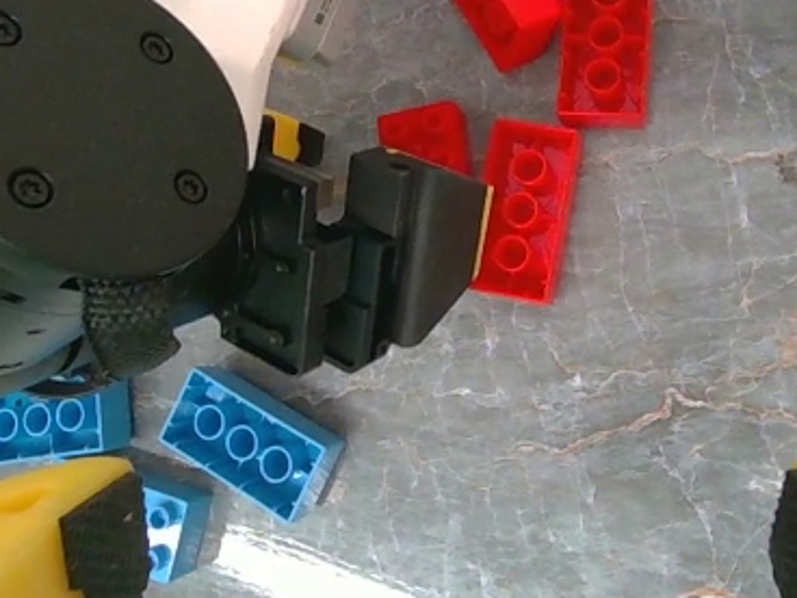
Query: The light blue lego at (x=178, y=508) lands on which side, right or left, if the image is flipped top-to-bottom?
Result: Left.
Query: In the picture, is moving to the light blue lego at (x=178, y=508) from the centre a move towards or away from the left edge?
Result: Towards.
